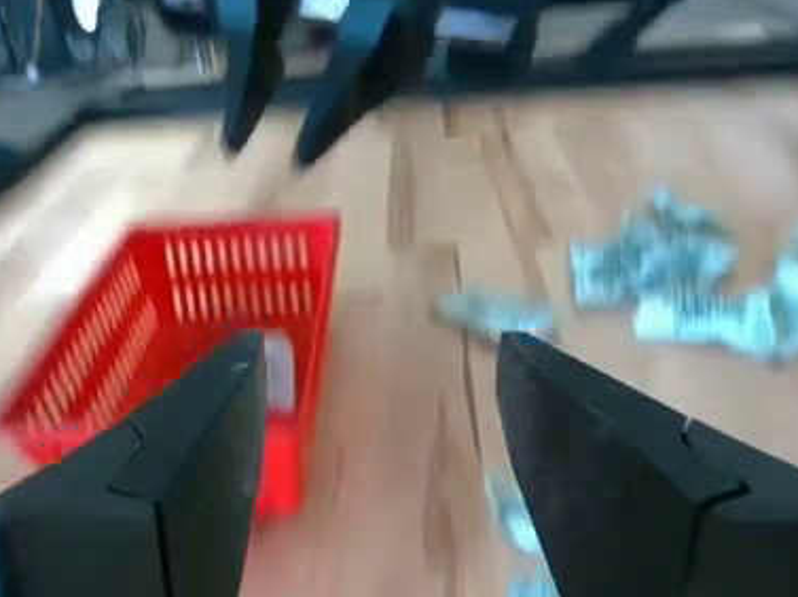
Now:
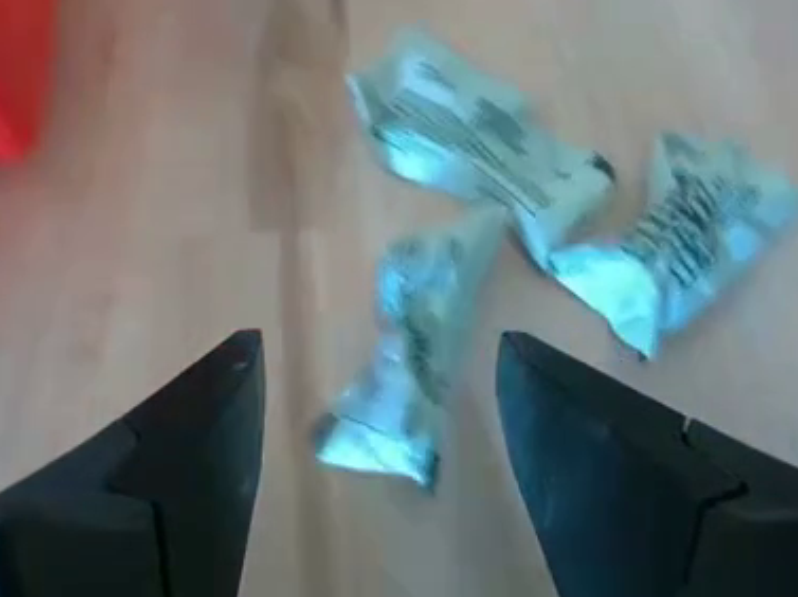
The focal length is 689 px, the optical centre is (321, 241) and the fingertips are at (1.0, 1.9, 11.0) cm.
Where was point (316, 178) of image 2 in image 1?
[466, 550]
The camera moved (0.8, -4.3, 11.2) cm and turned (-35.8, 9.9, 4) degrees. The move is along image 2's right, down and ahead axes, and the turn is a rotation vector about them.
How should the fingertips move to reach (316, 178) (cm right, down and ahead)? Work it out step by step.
Match in image 1: (466, 550)
Lens distortion: small
Corrected for the turn = (466, 550) rotated by (35.8, -9.9, -4) degrees = (340, 91)
Parallax in y = 91 − 178 = -87 px
Pixels from centre = 91 − 241 = -150 px
Depth = (focal length × move down − pixels from centre × move ahead) / parallax = (689 × (-4.3) − (-150) × 11.2) / (-87) = (-2962.7 − (-1680)) / (-87) = -1282.7 / (-87) = 14.7 cm
Right of the camera = (x − centre x) × depth / focal length = (316 − 321) × 14.7 / 689 = -0.1 cm
Down from the camera = (y − centre y) × depth / focal length = (178 − 241) × 14.7 / 689 = -1.3 cm
Offset = (right, down, depth) − fingertips = (-0.1, -1.3, 14.7) − (1.0, 1.9, 11.0) = (-1.1, -3.2, 3.7) cm
Between the fingers? no
